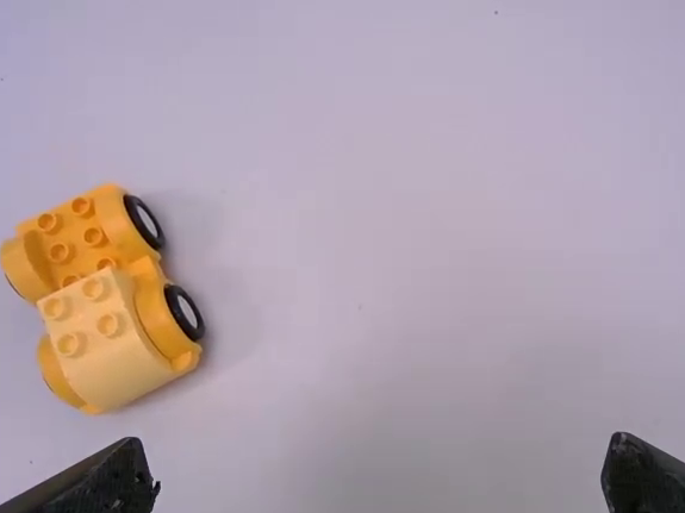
Prompt: Looking at the image, how far left or right of the fingertips is the pale yellow block at (112, 344)? [centimetres] Roughly is fine.
Response: 10 cm left

Prompt: how far ahead of the gripper tips is the pale yellow block at (112, 344) along its axis
[centimetres] Roughly is fine.
Response: 8 cm

